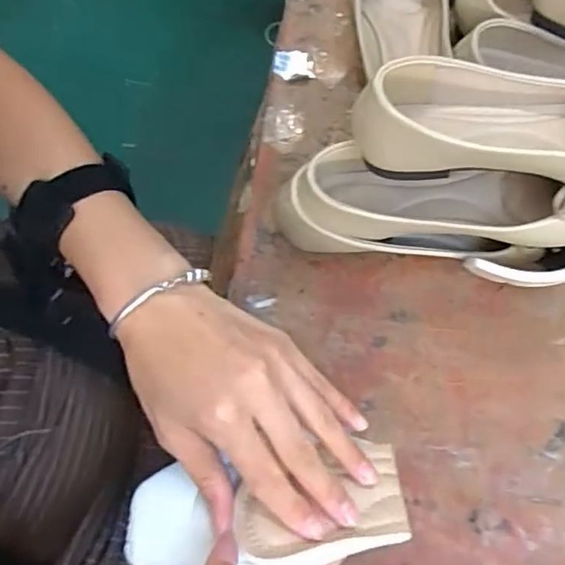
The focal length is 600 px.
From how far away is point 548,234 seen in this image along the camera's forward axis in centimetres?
37.3

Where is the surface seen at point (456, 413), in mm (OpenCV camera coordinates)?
(126, 93, 430)

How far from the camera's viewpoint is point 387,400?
0.44m

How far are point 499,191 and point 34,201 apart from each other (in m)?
0.30

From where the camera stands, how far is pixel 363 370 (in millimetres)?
444

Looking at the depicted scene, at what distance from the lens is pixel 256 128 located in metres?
0.50

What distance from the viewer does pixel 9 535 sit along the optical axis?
1.415ft

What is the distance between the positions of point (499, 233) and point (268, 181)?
0.20m

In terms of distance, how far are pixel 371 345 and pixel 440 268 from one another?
7.9 centimetres

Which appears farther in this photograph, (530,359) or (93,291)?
(530,359)

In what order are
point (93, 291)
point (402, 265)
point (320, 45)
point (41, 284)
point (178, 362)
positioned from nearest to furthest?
point (178, 362) → point (93, 291) → point (41, 284) → point (402, 265) → point (320, 45)

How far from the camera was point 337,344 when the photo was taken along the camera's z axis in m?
0.45

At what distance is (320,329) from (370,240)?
82mm

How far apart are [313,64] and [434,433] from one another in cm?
31.6

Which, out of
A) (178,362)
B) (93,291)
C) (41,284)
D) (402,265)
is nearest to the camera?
(178,362)

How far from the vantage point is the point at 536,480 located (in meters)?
0.41

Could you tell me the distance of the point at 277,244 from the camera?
0.47 metres

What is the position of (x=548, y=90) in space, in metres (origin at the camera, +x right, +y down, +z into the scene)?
(0.177, -0.128, 0.366)

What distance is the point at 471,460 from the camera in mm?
422

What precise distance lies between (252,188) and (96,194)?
0.15 meters

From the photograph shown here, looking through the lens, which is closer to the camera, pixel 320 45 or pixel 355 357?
pixel 355 357

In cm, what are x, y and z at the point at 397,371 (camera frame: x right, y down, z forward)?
(8.5, 6.4, 44.1)
